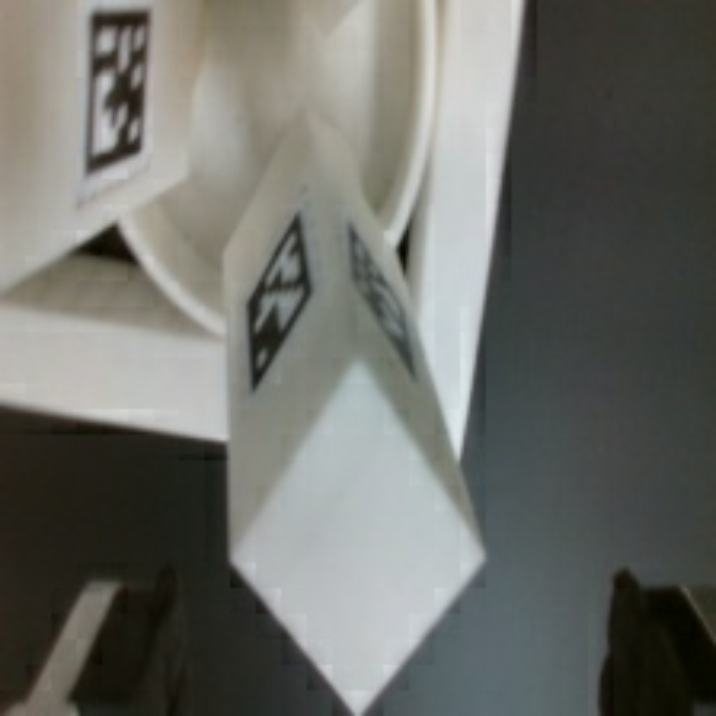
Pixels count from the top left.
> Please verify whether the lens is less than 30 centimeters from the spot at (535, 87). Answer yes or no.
Yes
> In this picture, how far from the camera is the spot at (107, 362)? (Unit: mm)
Roughly 158 millimeters
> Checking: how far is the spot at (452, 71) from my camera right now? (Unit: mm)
Roughly 140 millimeters
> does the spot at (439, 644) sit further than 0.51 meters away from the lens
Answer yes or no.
No
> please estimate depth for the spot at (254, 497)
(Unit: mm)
Roughly 95 millimeters
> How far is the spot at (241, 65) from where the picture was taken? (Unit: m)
Roughly 0.157 meters
